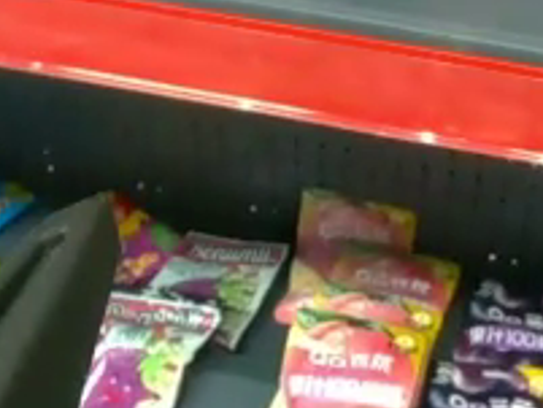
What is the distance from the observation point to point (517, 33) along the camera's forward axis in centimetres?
36.9

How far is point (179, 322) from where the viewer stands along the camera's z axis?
753 millimetres

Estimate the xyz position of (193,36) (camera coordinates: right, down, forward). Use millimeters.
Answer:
(-33, -73, 405)

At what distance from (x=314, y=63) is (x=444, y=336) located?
1.411 feet

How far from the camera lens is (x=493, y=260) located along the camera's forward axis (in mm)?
822

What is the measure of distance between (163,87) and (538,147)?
171 mm

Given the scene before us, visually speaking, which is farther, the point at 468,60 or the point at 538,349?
the point at 538,349

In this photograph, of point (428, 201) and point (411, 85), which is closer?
point (411, 85)

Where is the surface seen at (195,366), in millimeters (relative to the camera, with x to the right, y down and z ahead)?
(-62, 139, 753)

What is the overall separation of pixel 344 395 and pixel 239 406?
92 mm

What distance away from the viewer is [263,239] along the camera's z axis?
0.900m

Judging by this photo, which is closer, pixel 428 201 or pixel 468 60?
pixel 468 60

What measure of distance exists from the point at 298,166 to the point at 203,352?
0.193 meters

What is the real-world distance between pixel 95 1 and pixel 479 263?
0.517 metres

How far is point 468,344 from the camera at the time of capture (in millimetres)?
741

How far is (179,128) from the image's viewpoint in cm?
83.9

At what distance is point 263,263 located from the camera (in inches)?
32.40

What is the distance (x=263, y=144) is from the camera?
2.688 feet

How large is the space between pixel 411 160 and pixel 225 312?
21.4 centimetres

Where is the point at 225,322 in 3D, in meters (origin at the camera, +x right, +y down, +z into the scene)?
(-0.037, 0.106, 0.774)

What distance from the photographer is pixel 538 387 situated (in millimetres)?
695
